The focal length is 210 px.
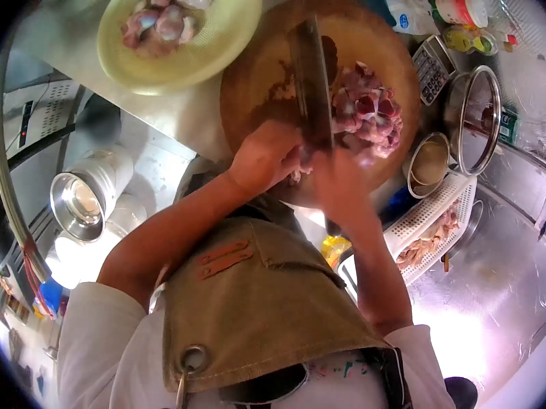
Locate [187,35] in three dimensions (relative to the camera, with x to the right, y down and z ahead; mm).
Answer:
(-142, -267, 232)

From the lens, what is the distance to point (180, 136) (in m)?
0.338

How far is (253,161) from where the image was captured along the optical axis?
28.4 cm

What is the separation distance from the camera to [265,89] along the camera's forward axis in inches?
11.39

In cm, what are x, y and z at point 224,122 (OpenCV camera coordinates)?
(-7.7, -12.9, 30.9)

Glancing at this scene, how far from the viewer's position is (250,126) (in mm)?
319

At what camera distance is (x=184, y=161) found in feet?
3.863

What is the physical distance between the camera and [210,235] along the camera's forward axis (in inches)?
11.43

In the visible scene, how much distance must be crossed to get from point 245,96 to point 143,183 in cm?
106.5

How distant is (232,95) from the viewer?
0.289 metres

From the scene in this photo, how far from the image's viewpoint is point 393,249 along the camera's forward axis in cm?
49.4

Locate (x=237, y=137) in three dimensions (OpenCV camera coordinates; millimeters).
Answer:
(-58, -107, 326)

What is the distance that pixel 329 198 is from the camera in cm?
26.8
